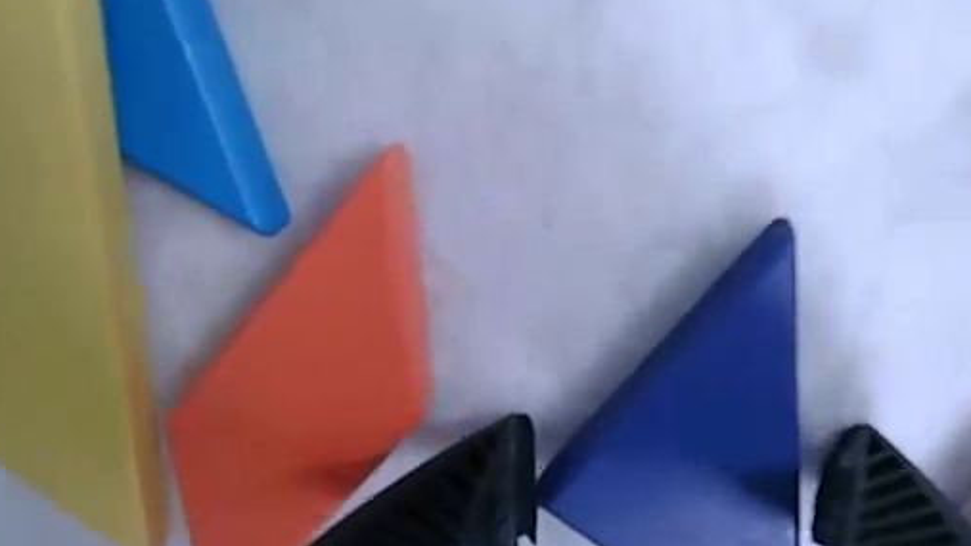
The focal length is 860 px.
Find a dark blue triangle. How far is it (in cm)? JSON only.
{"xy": [700, 432], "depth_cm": 10.8}
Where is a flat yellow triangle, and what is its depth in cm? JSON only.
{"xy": [31, 200], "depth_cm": 9.3}
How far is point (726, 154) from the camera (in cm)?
10.2
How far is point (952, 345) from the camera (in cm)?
11.0
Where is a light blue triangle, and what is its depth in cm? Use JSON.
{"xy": [167, 48], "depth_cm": 9.3}
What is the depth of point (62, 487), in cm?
11.0
